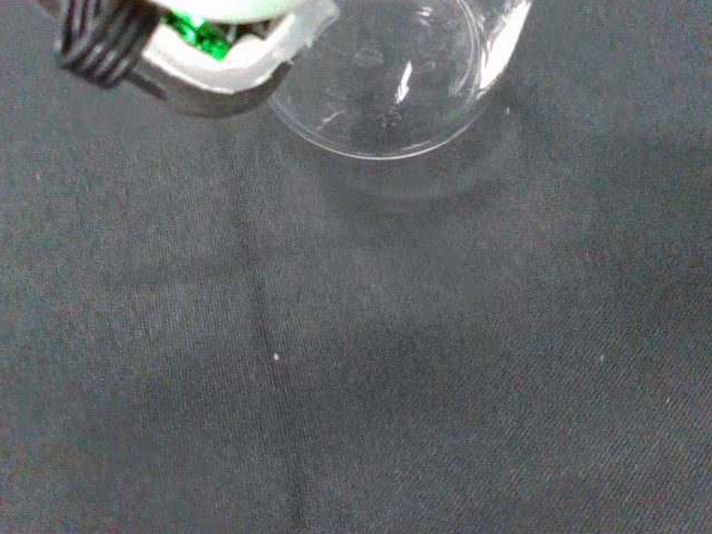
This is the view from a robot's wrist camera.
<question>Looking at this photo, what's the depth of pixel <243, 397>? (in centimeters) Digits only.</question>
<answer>15.2</answer>
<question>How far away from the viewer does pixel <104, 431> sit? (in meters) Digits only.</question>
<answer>0.149</answer>
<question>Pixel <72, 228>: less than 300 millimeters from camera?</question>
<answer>yes</answer>
